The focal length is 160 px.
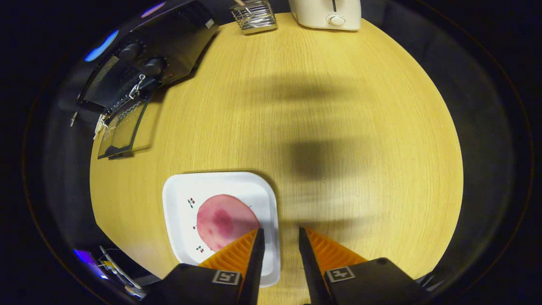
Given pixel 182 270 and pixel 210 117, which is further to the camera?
pixel 210 117

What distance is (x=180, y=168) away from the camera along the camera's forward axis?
20.1 centimetres

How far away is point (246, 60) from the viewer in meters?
0.212

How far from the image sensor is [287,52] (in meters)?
0.199

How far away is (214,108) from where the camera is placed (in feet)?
0.670

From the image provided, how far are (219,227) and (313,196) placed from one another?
118 mm

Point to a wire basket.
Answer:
(254, 16)

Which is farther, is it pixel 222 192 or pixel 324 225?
pixel 222 192

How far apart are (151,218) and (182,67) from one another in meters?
0.307

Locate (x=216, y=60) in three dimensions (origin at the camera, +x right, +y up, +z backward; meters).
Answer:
(-0.100, 0.191, -0.230)

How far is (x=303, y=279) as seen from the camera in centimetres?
13.3

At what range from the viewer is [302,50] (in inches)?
7.67

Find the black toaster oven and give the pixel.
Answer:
(158, 57)

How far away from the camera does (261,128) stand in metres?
0.182

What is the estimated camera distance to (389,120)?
0.150 meters

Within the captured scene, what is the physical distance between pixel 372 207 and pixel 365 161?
0.058 meters

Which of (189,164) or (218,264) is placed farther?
(189,164)

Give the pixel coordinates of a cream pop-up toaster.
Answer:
(327, 7)

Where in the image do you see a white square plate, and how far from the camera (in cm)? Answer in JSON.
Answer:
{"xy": [178, 198], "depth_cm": 18.7}

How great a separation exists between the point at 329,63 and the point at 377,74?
0.072 meters

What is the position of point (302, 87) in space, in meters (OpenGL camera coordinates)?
(0.037, 0.094, -0.181)
